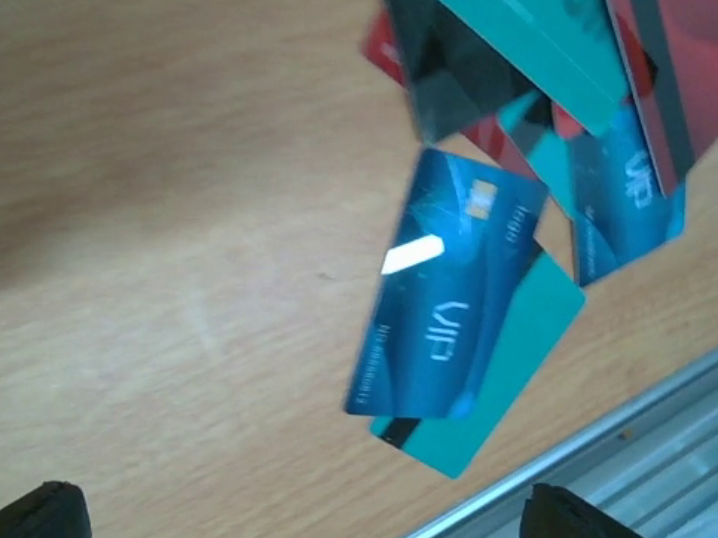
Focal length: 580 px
Input: Would a rule saying the gripper must be to the left of the blue VIP card seen at column 458, row 260, in the camera's view, be satisfied?
Output: Yes
Input: To slide the teal card seen at column 547, row 302 toward the centre of the photo, which side of it should you push on, right or left?
Output: Right
